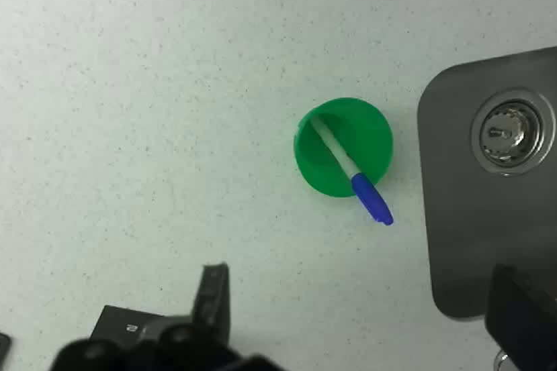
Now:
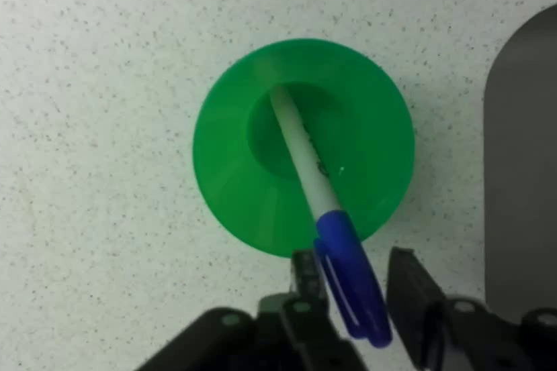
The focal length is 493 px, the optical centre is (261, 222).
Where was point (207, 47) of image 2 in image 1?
[274, 96]
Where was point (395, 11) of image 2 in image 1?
[371, 74]
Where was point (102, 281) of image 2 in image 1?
[213, 232]
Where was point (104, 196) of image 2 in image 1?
[216, 182]
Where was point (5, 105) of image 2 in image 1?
[161, 133]
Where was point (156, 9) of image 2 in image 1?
[247, 78]
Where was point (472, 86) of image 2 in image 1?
[411, 110]
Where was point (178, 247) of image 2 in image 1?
[258, 209]
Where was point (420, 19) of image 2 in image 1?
[384, 77]
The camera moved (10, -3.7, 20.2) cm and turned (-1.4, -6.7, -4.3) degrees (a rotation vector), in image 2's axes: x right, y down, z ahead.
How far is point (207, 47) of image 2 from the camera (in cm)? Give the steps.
Same point in image 1: (274, 96)
Lens distortion: small
Corrected for the turn = (274, 96) rotated by (1.4, 6.7, 4.3) degrees = (342, 85)
Shift in x = 342 - 207 = 135 px
Pixels from centre = 342 - 261 = 81 px
Depth = (focal length * move right - pixels from centre * move ahead) / shift = (493 * 10 - 81 * 20.2) / 135 = (4930 - 1636.2) / 135 = 3293.8 / 135 = 24.4 cm
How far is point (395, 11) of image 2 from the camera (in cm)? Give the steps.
Same point in image 1: (371, 74)
Lens distortion: small
Corrected for the turn = (371, 74) rotated by (1.4, 6.7, 4.3) degrees = (446, 67)
Shift in y = 67 - 11 = 56 px
Pixels from centre = 67 - 222 = -155 px
Depth = (focal length * move down - pixels from centre * move ahead) / shift = (493 * (-3.7) - (-155) * 20.2) / 56 = (-1824.1 - (-3131)) / 56 = 1306.9 / 56 = 23.3 cm
